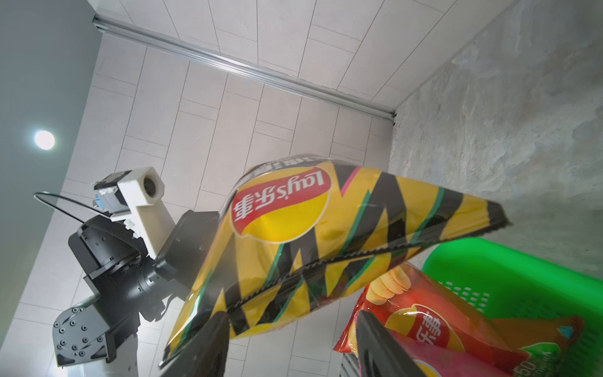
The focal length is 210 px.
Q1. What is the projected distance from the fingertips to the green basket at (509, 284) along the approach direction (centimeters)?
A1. Around 12.7 centimeters forward.

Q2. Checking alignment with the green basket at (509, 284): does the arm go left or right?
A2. Going by the photo, right.

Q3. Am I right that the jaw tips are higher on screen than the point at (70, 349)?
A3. Yes.

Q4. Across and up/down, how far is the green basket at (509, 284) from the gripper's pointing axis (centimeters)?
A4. You'd move 26.4 centimeters right and 11.3 centimeters down.

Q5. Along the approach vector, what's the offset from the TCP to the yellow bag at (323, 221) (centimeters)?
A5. 2.1 centimeters or so.

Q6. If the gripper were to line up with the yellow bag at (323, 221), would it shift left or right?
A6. Right, judging by the image.

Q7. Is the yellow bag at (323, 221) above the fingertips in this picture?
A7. Yes.

